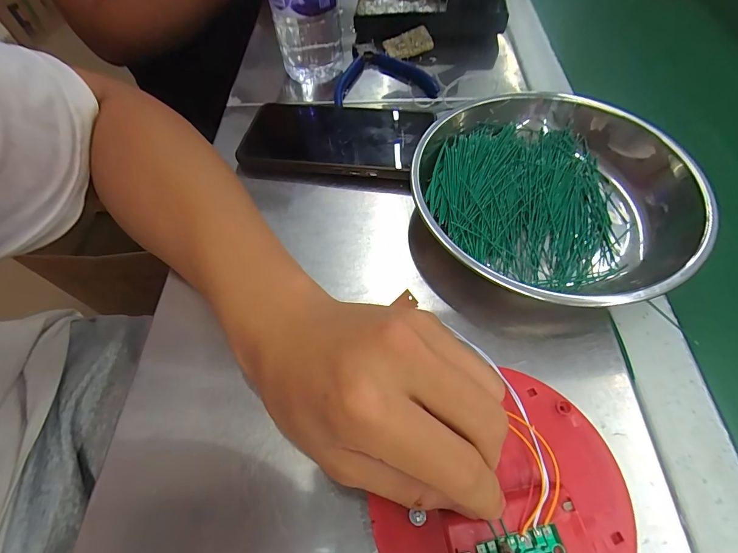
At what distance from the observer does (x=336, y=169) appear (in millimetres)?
292

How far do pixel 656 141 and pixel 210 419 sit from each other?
0.448 m

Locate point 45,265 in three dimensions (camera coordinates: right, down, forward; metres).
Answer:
(-0.747, -0.026, 0.830)

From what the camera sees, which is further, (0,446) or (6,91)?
(0,446)

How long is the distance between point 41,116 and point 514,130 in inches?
12.92

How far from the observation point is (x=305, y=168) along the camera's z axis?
0.973 ft

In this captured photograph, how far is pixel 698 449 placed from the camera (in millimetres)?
187

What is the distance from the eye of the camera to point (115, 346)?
1.170 ft

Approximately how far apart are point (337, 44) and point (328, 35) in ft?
0.048

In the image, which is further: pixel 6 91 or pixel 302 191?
pixel 302 191

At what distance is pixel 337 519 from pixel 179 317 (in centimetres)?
26.5

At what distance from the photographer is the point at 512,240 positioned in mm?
253

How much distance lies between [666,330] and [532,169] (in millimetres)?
140

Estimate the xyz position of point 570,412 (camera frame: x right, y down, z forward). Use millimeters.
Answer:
(108, 73, 191)

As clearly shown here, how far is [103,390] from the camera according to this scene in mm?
328

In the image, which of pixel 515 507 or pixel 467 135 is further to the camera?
pixel 467 135

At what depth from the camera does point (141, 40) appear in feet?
2.143

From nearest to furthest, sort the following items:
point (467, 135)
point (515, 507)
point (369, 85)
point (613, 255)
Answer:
point (515, 507) → point (613, 255) → point (467, 135) → point (369, 85)

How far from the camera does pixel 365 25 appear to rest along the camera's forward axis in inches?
15.98

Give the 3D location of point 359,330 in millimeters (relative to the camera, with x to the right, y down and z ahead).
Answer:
(-4, 22, 146)

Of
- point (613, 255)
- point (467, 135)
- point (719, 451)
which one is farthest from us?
point (467, 135)

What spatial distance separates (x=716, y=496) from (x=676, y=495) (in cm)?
1.8

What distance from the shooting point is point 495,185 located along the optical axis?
0.872 ft
